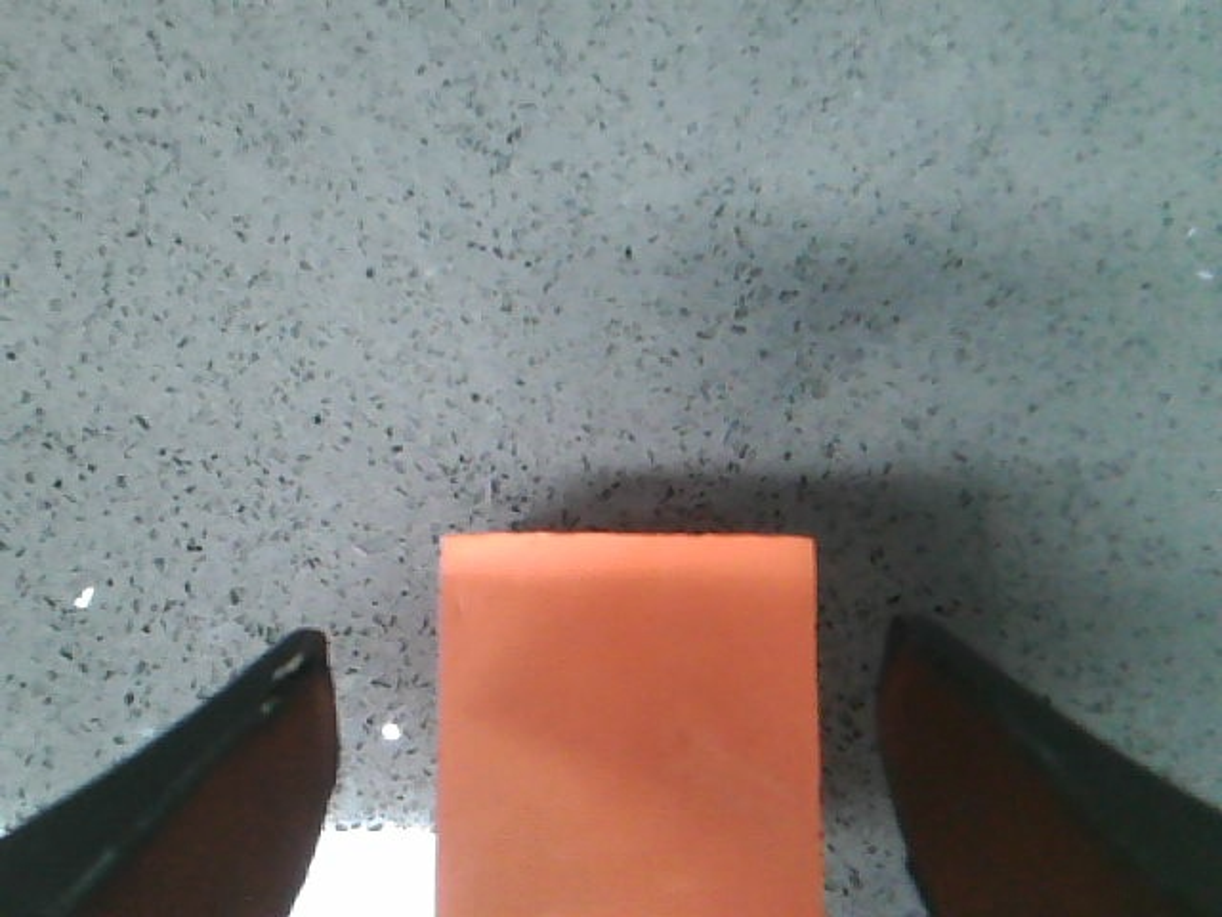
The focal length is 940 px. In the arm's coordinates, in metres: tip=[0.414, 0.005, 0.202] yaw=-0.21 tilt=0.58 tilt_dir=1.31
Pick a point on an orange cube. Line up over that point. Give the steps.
Orange cube: at (629, 723)
Where the gripper would land: (622, 686)
Offset right in the image ≈ 0.001 m
Offset up in the image ≈ -0.005 m
Image right, in the arm's axes = (cos(yaw), sin(yaw)) = (cos(-0.21), sin(-0.21)) = (0.978, -0.208)
Image up, in the arm's axes = (-sin(yaw), cos(yaw)) = (0.208, 0.978)
Move = offset right × image right + offset up × image up = 0.001 × (0.978, -0.208) + (-0.005) × (0.208, 0.978) = (0.000, -0.005) m
Target = tip + move = (0.414, 0.005) + (0.000, -0.005) = (0.414, 0.000) m
Length of the move = √(0.000² + (-0.005)²) = 0.005 m
Lined up before moving (within 0.02 m)? 0.005 < 0.02, so yes
